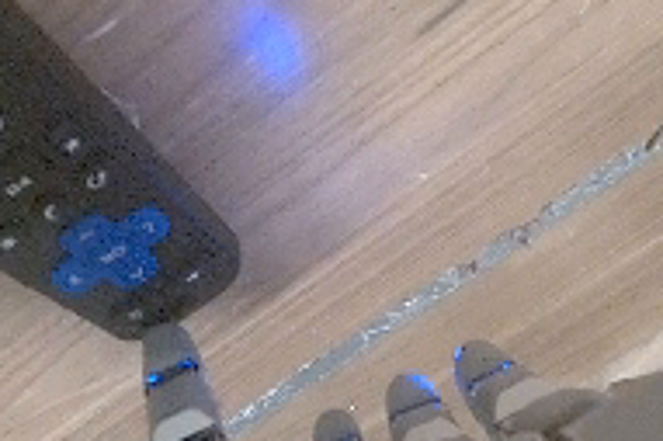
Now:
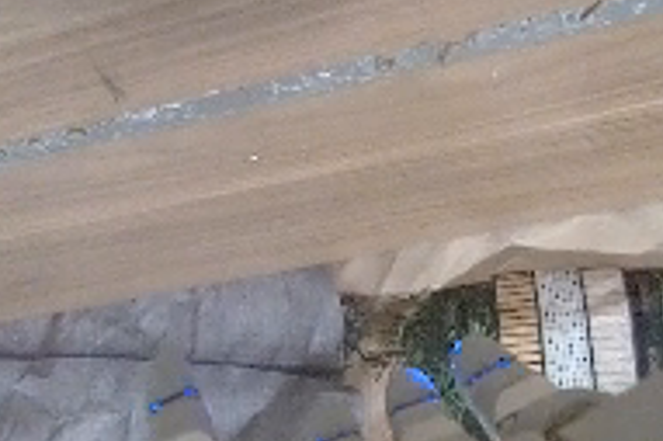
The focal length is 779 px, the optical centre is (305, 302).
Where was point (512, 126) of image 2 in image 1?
[593, 274]
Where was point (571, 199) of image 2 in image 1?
[658, 316]
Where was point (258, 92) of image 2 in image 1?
[349, 346]
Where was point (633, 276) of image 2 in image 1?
out of view
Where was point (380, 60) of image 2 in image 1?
[462, 268]
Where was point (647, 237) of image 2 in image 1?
out of view
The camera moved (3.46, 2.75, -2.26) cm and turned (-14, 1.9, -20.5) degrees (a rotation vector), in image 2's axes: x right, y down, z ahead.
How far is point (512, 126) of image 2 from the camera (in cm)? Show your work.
Match in image 1: (593, 274)
Lens distortion: small, but non-square pixels can throw off triangulation
Estimated depth ≈ 40.1 cm
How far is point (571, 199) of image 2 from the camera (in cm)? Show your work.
Match in image 1: (658, 316)
Lens distortion: small, but non-square pixels can throw off triangulation
Estimated depth ≈ 51.8 cm
